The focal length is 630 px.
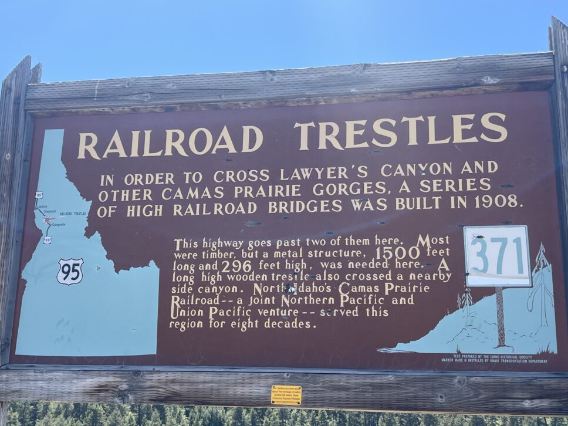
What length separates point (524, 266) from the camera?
3825 mm

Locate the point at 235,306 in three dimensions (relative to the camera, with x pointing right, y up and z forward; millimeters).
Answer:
(-315, -609, 4120)

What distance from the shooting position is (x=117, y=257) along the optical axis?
4.33m

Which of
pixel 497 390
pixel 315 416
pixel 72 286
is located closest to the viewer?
pixel 497 390

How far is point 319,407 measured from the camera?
3893 mm

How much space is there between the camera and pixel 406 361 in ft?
12.6

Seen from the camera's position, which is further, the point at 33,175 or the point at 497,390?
the point at 33,175

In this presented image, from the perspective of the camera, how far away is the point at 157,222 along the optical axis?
4342 millimetres

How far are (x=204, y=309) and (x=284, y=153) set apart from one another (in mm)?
1183

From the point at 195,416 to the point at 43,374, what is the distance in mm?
38009

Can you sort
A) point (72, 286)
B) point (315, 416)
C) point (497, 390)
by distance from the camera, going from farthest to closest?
point (315, 416) > point (72, 286) > point (497, 390)

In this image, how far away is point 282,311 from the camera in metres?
4.05

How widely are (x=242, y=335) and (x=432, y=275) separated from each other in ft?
4.15

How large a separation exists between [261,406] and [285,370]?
0.84 feet

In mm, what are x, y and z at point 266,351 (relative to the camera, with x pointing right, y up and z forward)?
(-110, -881, 4021)

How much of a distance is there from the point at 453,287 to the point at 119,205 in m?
2.31

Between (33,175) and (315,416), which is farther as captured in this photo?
(315,416)

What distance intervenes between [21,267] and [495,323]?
3.18 m

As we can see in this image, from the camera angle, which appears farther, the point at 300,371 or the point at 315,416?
the point at 315,416

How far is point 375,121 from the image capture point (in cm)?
429

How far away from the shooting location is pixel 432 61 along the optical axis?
14.0 ft

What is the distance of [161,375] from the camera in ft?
13.3

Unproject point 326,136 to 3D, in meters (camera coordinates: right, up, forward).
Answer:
(0.29, 0.52, 4.32)
